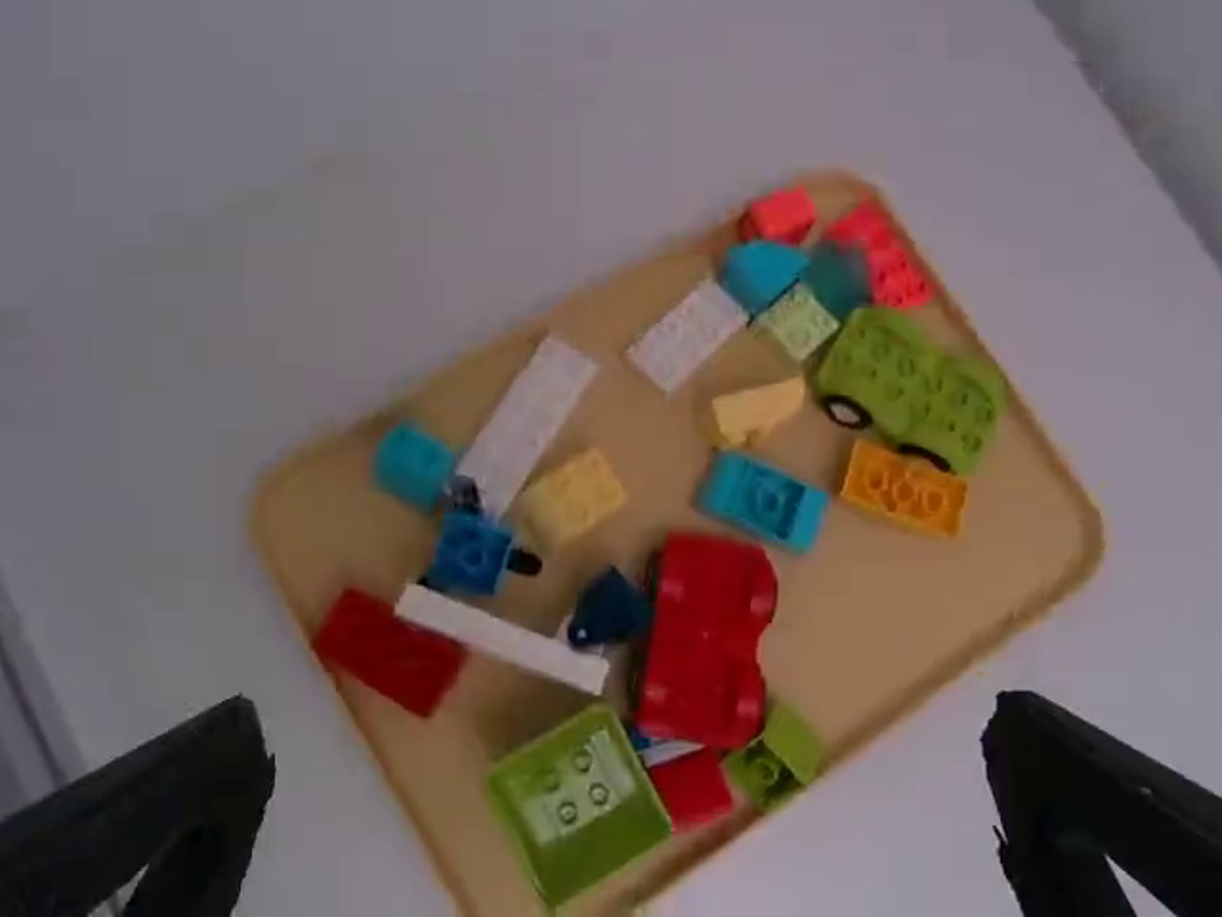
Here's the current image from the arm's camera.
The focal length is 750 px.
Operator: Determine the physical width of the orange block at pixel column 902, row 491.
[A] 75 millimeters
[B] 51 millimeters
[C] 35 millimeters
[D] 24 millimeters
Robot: [C]
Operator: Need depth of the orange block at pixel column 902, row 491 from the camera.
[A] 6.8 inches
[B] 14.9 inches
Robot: [B]
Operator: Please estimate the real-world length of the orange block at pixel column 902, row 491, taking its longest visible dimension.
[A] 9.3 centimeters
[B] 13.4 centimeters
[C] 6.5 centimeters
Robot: [C]
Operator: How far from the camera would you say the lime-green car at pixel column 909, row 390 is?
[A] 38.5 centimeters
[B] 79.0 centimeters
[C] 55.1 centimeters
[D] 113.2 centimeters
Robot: [A]
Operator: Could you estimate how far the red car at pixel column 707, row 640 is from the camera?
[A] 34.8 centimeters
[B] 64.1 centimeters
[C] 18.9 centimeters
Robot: [A]
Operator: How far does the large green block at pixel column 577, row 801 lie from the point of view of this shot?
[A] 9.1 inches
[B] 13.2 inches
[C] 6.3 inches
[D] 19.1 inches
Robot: [B]
